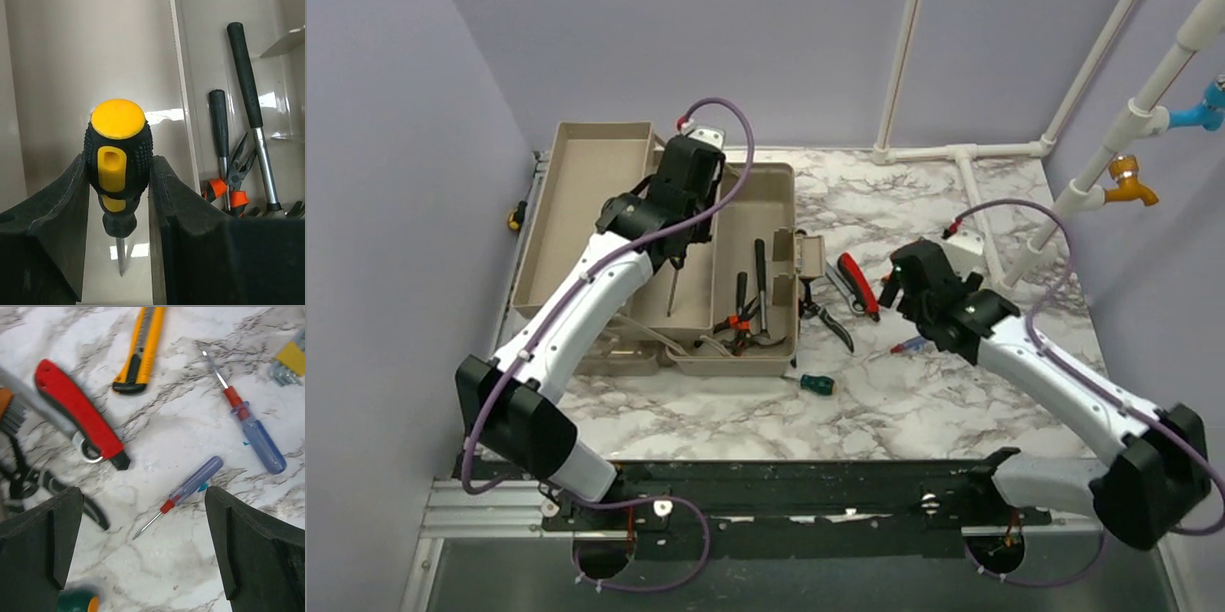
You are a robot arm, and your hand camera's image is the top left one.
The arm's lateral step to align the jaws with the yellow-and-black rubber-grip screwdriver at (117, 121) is 0.1 centimeters left.
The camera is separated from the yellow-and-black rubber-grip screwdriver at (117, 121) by 11.3 centimeters.
